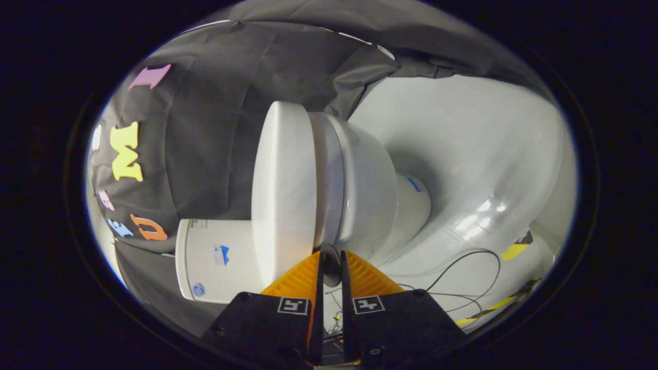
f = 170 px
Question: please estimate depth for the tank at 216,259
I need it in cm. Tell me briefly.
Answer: Looking through the camera, the tank at 216,259 is about 36.5 cm away.

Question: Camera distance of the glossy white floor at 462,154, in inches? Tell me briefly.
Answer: The distance between the lens and the glossy white floor at 462,154 is 14.3 in.

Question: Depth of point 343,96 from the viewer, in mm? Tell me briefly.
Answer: The depth of point 343,96 is 813 mm.

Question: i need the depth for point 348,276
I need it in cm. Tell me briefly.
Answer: The range from the camera to point 348,276 is 9.7 cm.

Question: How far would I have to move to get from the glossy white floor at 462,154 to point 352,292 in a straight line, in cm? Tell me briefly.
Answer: Between the glossy white floor at 462,154 and point 352,292, the distance is 49.7 cm.

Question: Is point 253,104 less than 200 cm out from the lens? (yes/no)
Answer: yes

